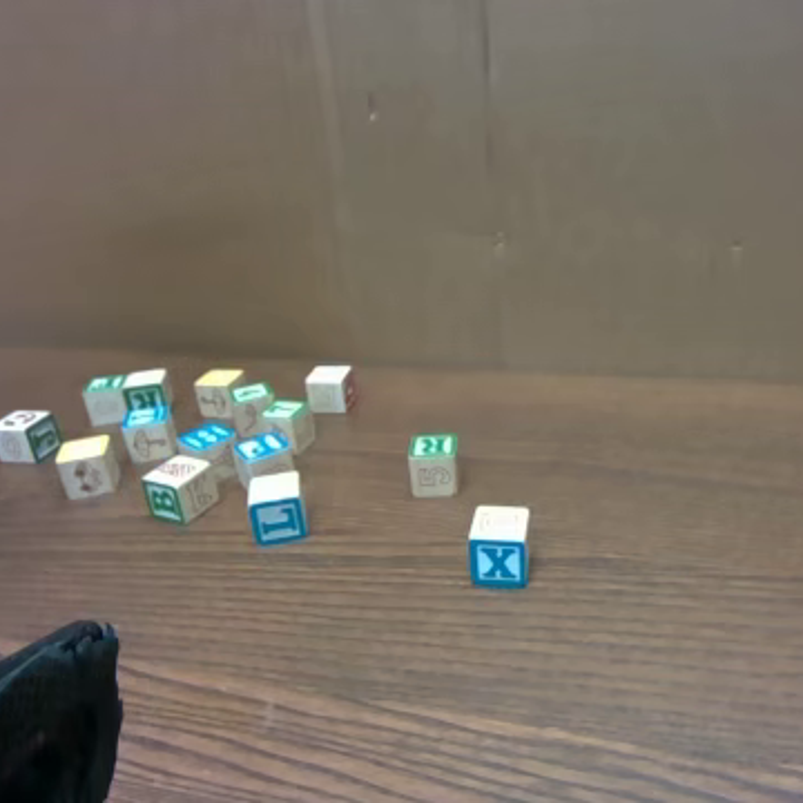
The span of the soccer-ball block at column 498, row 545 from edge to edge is 3.0 centimeters.
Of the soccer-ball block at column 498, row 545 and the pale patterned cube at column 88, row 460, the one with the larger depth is the pale patterned cube.
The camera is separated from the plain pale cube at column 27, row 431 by 52.5 centimeters.
